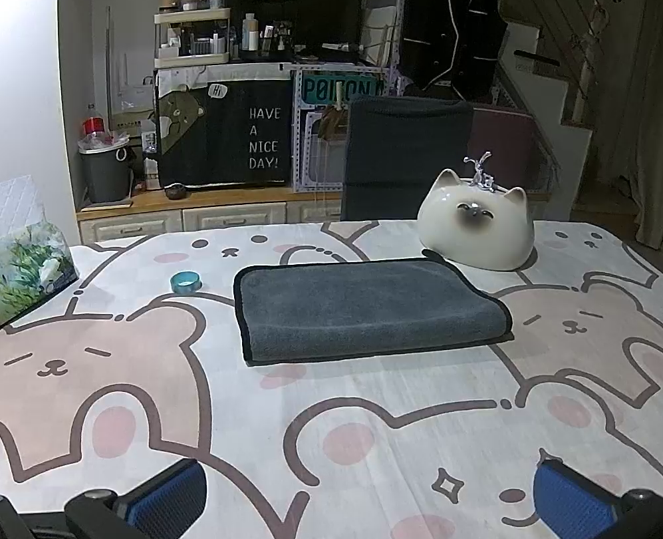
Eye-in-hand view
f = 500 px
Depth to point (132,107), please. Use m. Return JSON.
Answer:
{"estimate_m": 2.360}
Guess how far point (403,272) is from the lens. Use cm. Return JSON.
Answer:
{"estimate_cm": 65.5}
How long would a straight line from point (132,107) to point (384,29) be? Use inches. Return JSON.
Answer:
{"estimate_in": 51.4}
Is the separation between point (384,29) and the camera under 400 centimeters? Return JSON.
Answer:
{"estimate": true}
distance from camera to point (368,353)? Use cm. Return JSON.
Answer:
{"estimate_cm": 51.4}
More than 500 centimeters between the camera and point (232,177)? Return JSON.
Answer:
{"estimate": false}
